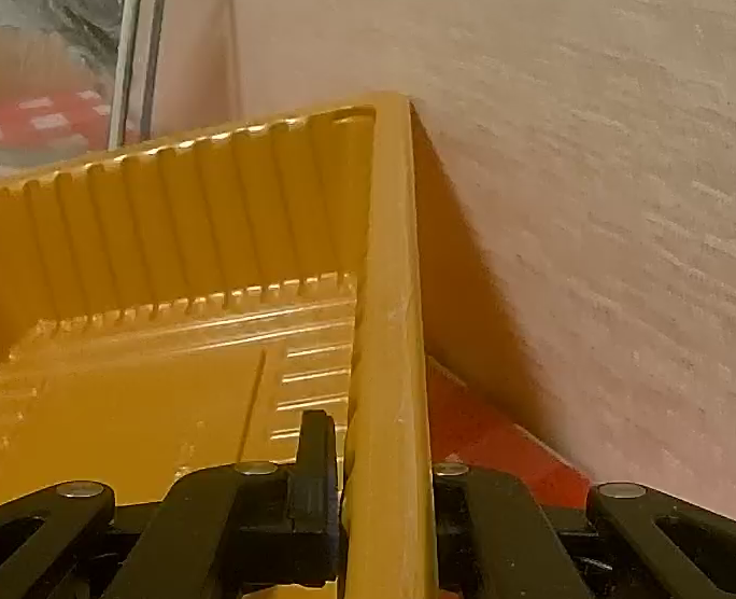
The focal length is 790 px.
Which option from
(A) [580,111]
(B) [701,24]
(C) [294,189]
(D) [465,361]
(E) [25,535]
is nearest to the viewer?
(E) [25,535]

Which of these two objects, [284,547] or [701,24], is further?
[701,24]

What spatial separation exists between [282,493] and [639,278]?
15.1 cm

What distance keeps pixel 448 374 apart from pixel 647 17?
0.546 ft

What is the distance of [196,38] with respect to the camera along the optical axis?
0.46 metres

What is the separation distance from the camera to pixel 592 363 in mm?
247

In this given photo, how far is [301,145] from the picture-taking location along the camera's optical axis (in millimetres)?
271

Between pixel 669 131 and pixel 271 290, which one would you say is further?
pixel 271 290

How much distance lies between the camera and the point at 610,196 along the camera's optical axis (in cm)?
22.3

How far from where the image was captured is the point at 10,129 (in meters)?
0.43

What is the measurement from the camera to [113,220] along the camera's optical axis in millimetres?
285

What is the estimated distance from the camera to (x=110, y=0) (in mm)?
386

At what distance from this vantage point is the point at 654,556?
0.241ft

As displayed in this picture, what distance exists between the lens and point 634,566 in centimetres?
7.6

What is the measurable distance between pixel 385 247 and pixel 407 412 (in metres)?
0.06

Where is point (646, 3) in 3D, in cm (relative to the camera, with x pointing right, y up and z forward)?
(7.3, 7.6, 19.1)

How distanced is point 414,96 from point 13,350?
0.600ft

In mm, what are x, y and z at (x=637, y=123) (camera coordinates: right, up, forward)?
(74, 47, 207)

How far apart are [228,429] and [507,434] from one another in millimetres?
103

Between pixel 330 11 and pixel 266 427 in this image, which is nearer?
pixel 266 427

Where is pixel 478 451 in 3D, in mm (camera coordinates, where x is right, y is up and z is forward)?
(38, -53, 274)

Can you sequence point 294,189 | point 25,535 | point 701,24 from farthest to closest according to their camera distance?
point 294,189 > point 701,24 > point 25,535

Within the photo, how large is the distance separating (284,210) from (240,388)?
0.223 feet
